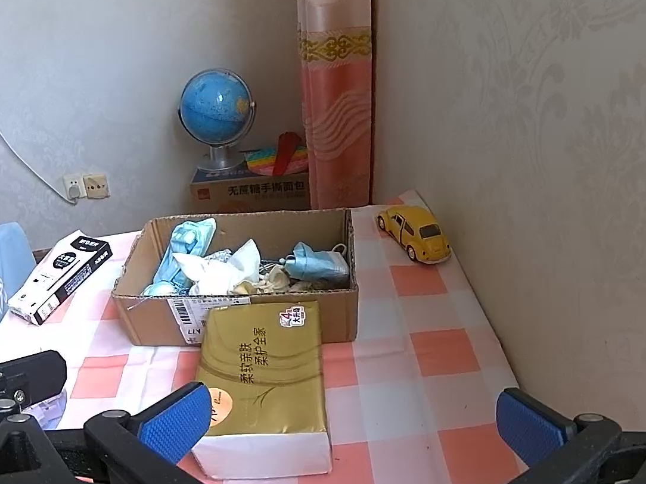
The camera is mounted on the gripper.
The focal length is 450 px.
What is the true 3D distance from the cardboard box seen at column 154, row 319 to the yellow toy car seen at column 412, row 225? Approximately 30.2 centimeters.
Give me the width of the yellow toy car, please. roughly 5.2 centimeters
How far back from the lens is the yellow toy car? Its depth is about 51.3 centimeters.
